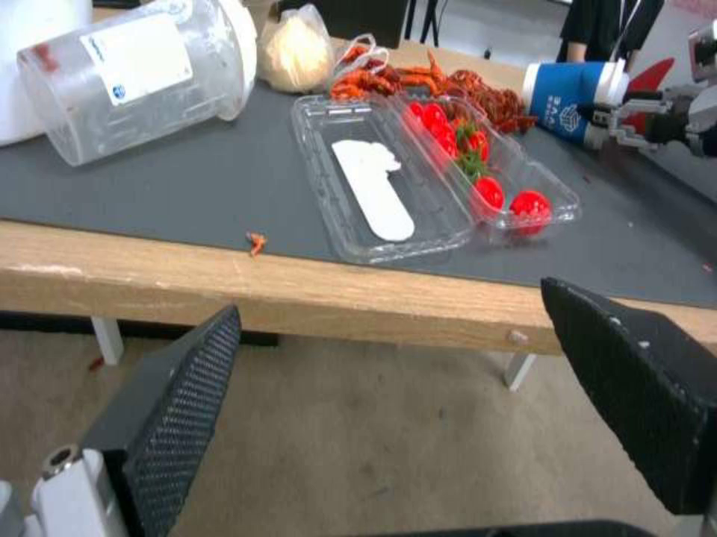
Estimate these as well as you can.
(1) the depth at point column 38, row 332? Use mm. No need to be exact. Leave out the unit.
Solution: 1010
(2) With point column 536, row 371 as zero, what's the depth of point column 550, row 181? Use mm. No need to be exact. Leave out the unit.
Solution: -986
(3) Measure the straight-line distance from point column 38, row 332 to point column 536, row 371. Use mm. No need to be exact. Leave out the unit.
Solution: 1576
